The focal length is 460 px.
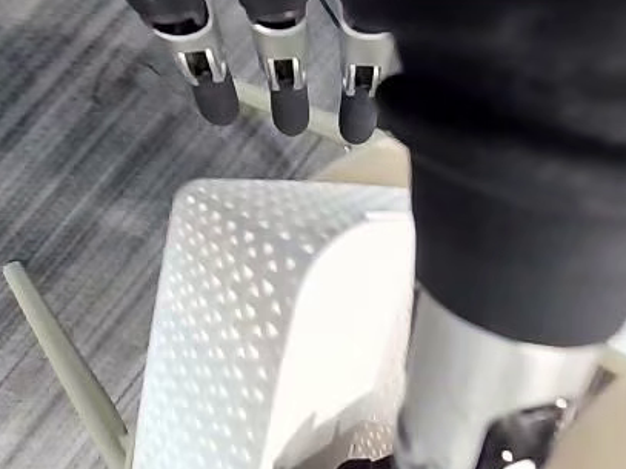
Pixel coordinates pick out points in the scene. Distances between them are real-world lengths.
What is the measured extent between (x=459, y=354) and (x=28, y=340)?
0.70 m

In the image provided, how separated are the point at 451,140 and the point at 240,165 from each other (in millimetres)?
709

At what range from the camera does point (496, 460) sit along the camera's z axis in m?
0.10

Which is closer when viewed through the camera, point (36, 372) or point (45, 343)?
point (45, 343)

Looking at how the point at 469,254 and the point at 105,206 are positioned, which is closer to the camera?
the point at 469,254

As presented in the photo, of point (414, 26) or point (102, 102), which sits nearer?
point (414, 26)

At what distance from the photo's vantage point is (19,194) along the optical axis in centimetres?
57.5

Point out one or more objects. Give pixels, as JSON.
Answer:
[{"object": "basket", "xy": [243, 355]}]

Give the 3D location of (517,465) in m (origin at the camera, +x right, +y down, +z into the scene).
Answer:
(0.043, 0.048, 0.099)

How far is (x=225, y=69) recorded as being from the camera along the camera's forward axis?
16.3cm

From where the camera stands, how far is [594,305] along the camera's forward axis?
0.07m

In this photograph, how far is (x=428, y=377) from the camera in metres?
0.10

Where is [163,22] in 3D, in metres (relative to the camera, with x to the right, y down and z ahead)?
(-0.034, -0.049, 0.105)

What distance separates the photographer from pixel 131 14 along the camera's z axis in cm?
56.1

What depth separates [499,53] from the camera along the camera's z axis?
0.145ft

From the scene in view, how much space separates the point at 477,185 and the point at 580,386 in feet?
0.20

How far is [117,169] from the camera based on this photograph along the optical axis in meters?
0.63

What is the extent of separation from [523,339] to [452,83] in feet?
0.16
